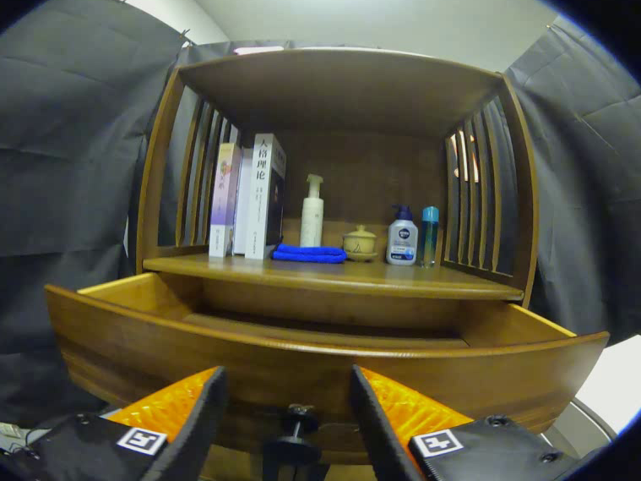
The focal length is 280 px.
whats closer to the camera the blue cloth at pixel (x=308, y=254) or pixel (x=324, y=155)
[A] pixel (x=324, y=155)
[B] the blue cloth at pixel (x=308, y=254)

B

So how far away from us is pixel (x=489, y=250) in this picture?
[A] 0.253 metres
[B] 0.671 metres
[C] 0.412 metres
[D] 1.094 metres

C

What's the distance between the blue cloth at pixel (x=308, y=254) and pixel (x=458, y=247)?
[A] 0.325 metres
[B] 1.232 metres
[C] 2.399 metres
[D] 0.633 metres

A

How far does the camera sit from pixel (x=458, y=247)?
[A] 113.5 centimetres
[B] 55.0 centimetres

B

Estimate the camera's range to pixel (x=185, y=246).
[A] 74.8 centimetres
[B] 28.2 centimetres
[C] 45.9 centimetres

C

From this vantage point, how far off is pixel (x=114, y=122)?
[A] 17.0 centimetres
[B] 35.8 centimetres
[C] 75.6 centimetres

C

